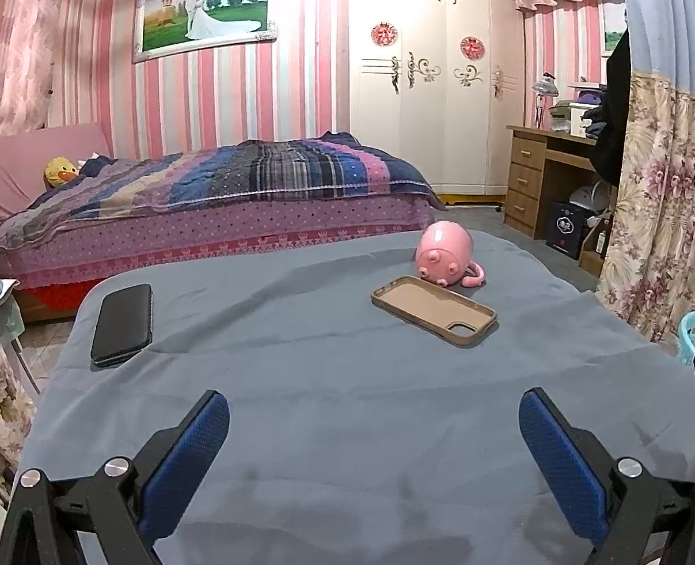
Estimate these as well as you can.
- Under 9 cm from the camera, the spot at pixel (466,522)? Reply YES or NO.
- NO
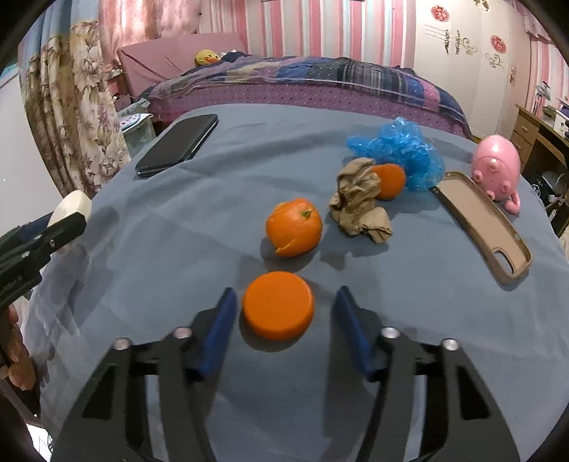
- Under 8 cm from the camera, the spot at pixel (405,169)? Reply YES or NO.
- NO
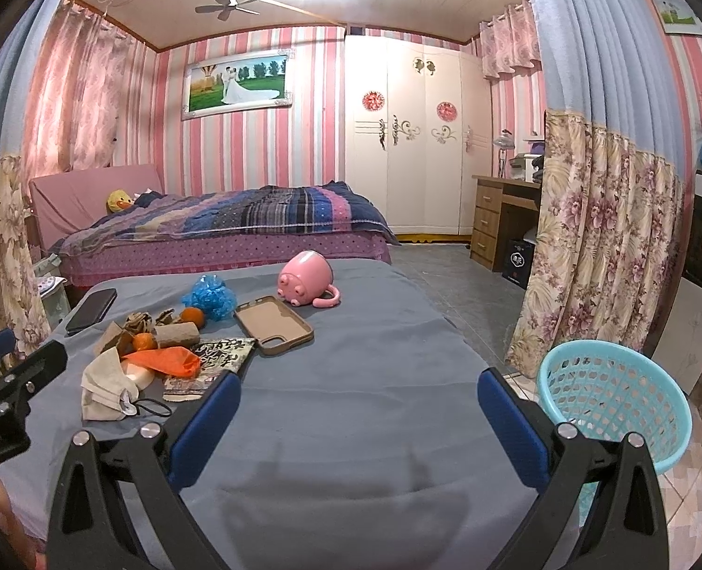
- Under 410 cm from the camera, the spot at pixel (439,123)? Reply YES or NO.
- YES
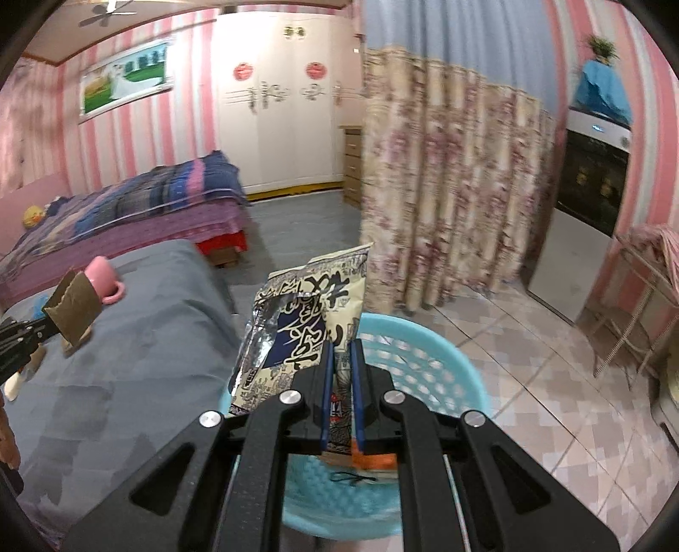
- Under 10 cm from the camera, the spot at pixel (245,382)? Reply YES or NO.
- NO
